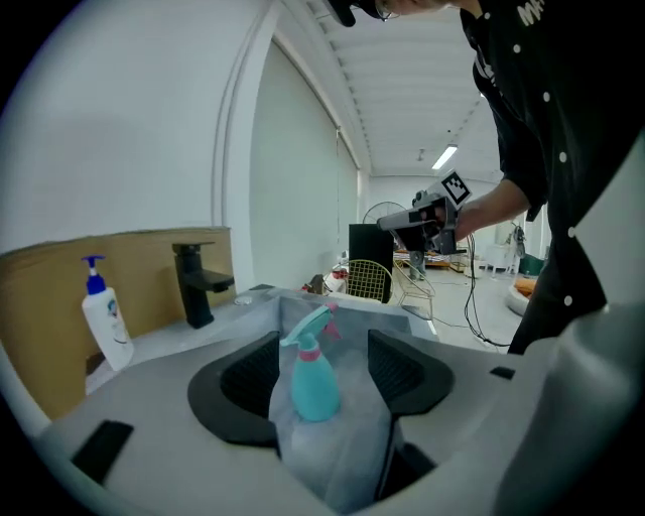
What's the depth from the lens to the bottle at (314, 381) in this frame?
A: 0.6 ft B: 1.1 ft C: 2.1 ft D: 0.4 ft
A
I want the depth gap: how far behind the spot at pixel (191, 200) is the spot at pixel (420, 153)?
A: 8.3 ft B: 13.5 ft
A
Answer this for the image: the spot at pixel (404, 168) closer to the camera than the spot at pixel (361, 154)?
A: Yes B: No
B
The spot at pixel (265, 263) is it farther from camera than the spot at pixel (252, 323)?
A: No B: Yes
B
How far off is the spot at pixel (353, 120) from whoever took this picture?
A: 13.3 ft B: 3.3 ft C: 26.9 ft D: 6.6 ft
D
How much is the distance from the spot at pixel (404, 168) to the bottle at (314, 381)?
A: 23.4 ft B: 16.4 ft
B
